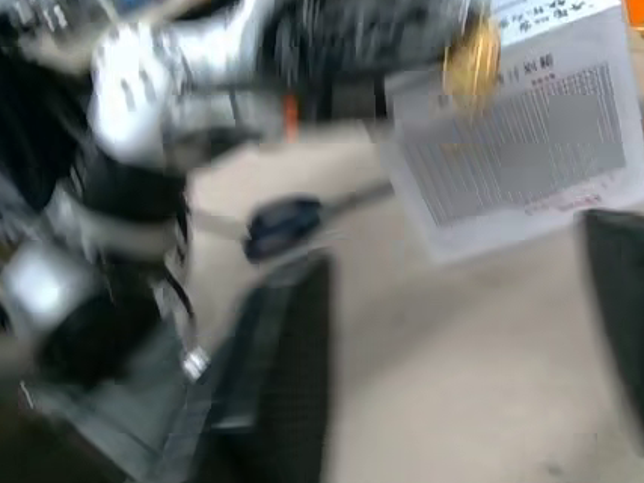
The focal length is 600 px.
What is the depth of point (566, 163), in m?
0.375
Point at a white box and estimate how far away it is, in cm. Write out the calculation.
Position in the image: (525, 126)
Edge pixels: (381, 148), (633, 69)
Size in the image = sqrt((633 - 381)^2 + (148 - 69)^2) = 264 px
Physical size ≈ 15.7 cm
Distance from the camera = focal length * physical size / size in the image = 600 * 15.7 / 264 = 35.7 cm
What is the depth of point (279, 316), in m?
0.077
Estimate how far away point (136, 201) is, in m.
0.320
